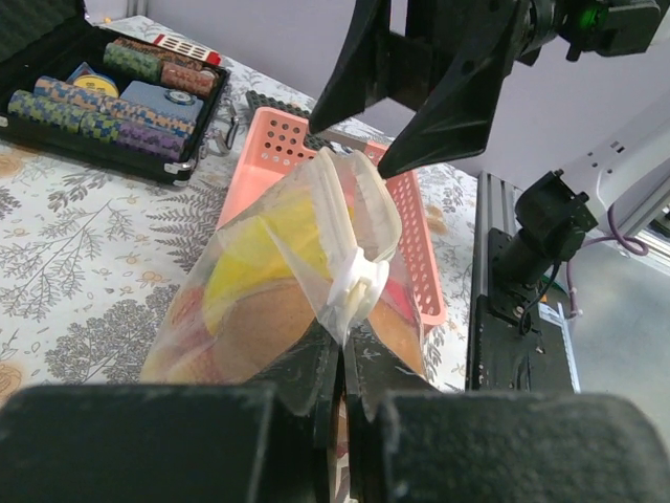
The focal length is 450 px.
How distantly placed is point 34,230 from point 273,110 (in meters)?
0.293

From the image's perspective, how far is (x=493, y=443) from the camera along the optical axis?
0.031 meters

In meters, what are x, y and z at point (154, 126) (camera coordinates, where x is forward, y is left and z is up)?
(0.528, 0.209, 0.145)

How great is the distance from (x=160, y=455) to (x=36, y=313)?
395mm

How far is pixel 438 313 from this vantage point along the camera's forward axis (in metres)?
0.396

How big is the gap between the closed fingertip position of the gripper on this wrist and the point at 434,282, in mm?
290

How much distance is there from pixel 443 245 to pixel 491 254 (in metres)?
0.074

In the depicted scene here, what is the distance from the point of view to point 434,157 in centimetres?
29.3

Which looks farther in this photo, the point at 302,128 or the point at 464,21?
the point at 302,128

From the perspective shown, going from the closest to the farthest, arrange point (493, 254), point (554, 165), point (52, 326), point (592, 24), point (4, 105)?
point (592, 24)
point (52, 326)
point (4, 105)
point (493, 254)
point (554, 165)

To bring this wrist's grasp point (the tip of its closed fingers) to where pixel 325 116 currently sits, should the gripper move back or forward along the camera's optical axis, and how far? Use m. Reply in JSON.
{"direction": "forward", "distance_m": 0.171}

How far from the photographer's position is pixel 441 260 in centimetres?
60.7

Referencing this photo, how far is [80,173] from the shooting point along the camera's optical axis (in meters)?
0.487

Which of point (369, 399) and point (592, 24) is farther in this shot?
point (592, 24)

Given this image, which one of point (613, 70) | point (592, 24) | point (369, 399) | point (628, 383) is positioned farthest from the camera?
point (613, 70)

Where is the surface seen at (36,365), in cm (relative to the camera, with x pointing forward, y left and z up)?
(32.8, 21.6, -8.2)

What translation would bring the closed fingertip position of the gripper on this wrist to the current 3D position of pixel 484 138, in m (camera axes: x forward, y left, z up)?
(0.151, -0.098, 0.096)

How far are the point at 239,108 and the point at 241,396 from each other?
738 mm

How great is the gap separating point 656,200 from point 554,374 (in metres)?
0.511

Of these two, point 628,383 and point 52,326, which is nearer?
point 52,326

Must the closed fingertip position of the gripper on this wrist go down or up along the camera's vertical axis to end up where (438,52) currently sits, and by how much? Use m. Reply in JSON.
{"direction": "up", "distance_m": 0.152}

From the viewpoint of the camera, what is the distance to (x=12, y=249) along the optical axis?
0.390m

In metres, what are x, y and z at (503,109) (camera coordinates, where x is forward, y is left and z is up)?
(0.809, -0.306, 0.258)

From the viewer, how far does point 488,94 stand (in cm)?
27.5

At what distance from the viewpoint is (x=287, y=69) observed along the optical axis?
866 mm

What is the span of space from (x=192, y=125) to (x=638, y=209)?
0.801 meters

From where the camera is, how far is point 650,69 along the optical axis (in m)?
0.711
